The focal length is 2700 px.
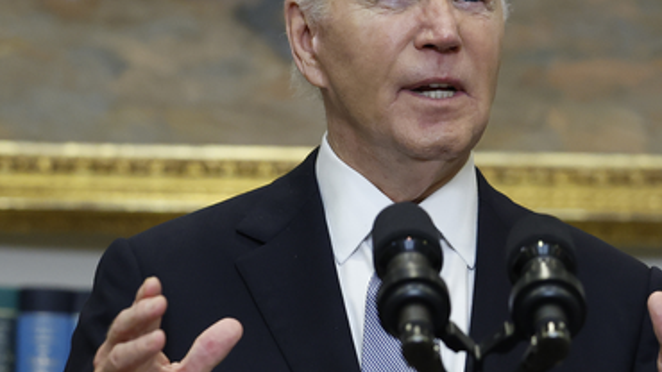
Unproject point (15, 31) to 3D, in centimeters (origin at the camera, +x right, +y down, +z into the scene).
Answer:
(-88, -43, 749)

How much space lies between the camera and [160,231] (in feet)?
13.9

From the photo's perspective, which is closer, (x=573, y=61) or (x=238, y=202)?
(x=238, y=202)

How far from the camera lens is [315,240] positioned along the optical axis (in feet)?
13.6

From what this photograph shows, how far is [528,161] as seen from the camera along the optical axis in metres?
7.51

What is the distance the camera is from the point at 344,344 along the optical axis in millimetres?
3868

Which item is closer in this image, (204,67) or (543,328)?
(543,328)

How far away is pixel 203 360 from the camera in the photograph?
298 centimetres

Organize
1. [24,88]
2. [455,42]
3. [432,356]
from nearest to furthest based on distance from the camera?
[432,356] < [455,42] < [24,88]

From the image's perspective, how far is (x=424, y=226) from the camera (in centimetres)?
269

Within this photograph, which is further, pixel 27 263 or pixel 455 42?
pixel 27 263

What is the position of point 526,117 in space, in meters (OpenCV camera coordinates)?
(0.55, -0.19, 7.61)

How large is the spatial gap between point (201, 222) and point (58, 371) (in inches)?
101

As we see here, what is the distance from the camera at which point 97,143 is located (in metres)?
7.41

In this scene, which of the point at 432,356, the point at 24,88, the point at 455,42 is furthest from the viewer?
the point at 24,88

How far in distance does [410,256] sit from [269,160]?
4808 mm

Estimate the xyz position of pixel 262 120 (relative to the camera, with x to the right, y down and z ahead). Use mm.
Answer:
(-192, -182, 7510)

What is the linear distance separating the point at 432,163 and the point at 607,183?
11.0 ft

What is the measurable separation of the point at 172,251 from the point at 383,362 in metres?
0.44

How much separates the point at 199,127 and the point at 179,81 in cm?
15

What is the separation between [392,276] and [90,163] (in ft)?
15.7

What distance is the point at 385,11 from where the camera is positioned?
13.6 ft

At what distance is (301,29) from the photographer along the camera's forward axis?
4.53 m
